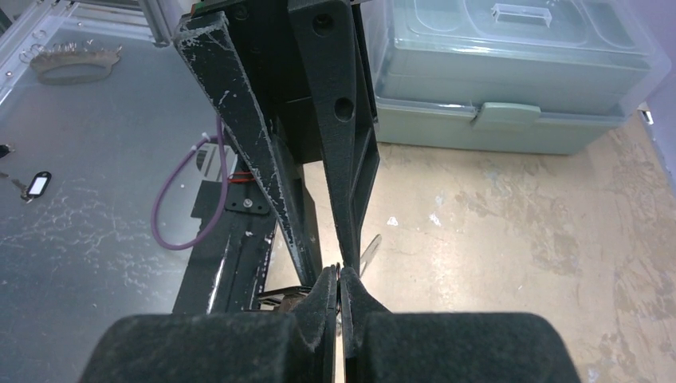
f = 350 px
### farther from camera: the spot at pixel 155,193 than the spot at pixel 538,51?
Yes.

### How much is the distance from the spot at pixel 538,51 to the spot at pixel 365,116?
16.3 inches.

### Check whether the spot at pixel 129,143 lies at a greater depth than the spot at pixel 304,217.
Yes.

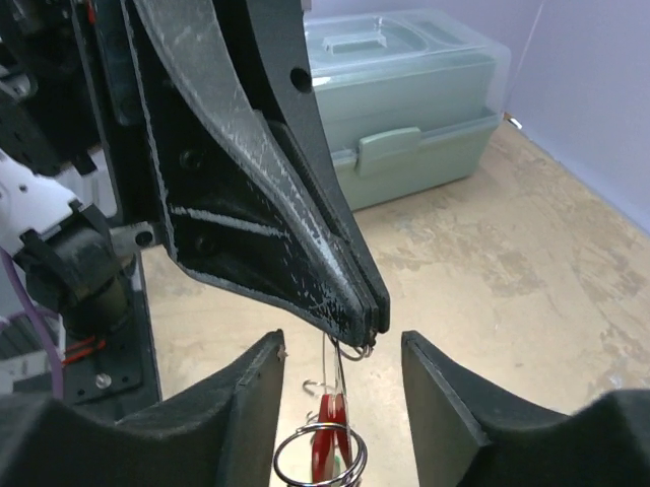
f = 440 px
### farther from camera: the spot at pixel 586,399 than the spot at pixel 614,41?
No.

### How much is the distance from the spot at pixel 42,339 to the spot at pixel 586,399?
22.0 inches.

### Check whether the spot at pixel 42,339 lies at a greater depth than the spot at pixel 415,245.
No.

